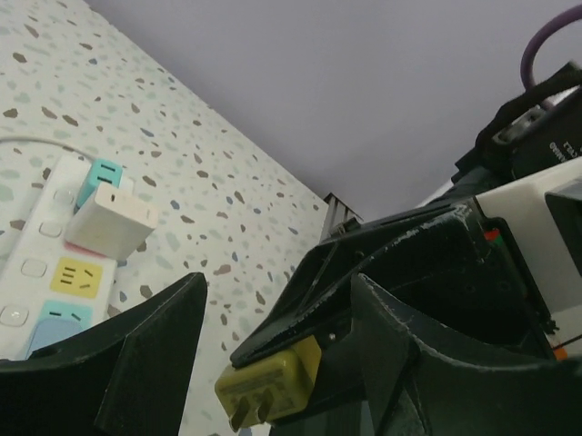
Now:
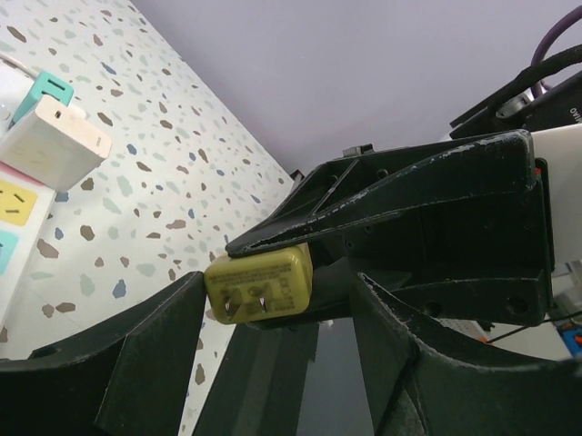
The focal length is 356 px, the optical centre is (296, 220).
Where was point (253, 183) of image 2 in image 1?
[289, 215]
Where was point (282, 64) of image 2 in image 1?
[303, 96]
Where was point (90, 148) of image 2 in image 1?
[142, 222]
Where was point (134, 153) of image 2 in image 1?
[177, 208]
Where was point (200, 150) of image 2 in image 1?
[236, 192]
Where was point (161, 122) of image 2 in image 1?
[198, 172]
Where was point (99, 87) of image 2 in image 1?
[141, 152]
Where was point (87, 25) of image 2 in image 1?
[125, 97]
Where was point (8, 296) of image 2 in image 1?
hidden
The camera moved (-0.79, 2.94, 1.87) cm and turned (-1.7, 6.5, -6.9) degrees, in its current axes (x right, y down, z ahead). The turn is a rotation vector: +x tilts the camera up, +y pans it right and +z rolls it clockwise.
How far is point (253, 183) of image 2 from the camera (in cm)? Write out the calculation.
Match in image 1: (289, 215)
Lens distortion: small
With the camera's turn undone = (289, 215) rotated by (1.7, -6.5, 6.9) degrees = (250, 201)
Disparity in y = 201 - 183 = 18 px
Pixels from centre = 201 - 220 = -19 px
Depth = (focal length × move down - pixels from centre × move ahead) / disparity = (356 × 2.94 - (-19) × 1.87) / 18 = (1046.64 - (-35.53)) / 18 = 1082.17 / 18 = 60.1 cm
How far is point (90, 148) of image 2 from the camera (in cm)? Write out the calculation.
Match in image 1: (142, 222)
Lens distortion: small
With the camera's turn undone = (142, 222) rotated by (1.7, -6.5, 6.9) degrees = (93, 189)
Disparity in y = 189 - 148 = 41 px
Pixels from centre = 189 - 220 = -31 px
Depth = (focal length × move down - pixels from centre × move ahead) / disparity = (356 × 2.94 - (-31) × 1.87) / 41 = (1046.64 - (-57.97)) / 41 = 1104.61 / 41 = 26.9 cm
